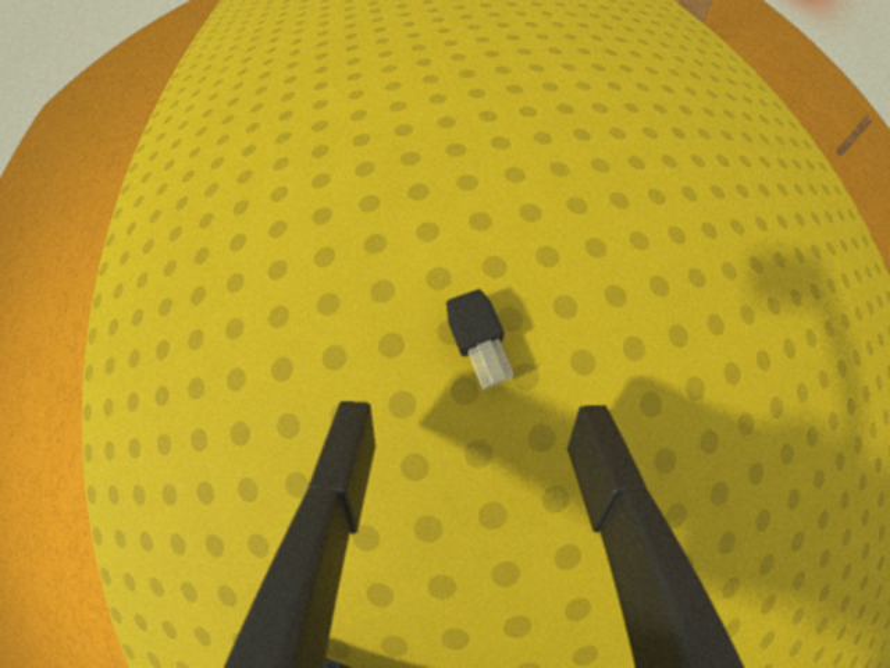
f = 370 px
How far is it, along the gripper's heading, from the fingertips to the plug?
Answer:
3 centimetres.
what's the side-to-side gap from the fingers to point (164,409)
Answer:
15 centimetres to the left.
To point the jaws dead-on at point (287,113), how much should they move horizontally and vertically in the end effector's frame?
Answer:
12 centimetres to the left, 11 centimetres up.
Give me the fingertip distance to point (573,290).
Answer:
8 centimetres.
